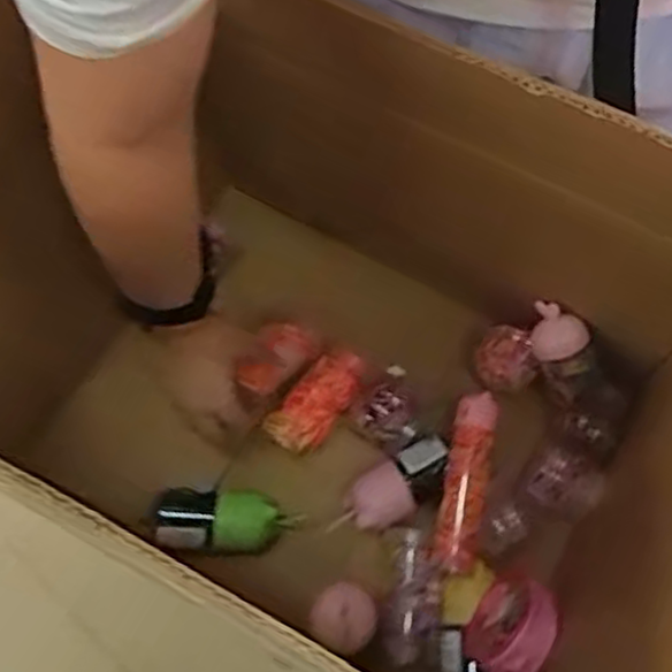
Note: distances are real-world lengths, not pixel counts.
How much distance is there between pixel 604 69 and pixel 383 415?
15.76 inches

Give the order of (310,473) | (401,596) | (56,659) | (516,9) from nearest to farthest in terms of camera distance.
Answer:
1. (516,9)
2. (401,596)
3. (310,473)
4. (56,659)

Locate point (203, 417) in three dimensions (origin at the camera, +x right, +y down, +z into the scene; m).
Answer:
(-0.108, 0.065, 0.672)

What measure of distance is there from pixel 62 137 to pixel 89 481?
54.1 centimetres

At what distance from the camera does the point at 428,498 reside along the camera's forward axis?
72.4 cm

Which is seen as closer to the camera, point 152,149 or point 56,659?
point 152,149

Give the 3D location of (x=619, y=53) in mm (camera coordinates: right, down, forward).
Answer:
(171, -170, 434)

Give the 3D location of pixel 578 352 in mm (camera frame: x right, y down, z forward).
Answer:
(225, 16, 700)

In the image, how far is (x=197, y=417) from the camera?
67.3 centimetres

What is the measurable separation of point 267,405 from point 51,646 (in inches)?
47.14

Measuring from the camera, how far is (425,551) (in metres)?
0.691

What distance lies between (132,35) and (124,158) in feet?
0.313

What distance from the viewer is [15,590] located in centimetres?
169.2

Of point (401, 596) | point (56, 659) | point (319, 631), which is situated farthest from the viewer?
point (56, 659)

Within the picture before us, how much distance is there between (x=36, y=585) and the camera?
1723 millimetres

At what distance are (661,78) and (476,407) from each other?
12.67 inches

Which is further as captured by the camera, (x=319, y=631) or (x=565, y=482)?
(x=565, y=482)

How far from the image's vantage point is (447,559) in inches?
26.46

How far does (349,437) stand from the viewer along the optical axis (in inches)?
31.74

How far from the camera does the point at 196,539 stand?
724 mm

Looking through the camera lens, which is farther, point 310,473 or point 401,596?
point 310,473

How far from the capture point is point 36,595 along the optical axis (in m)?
1.715

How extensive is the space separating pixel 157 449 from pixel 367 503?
0.276 meters
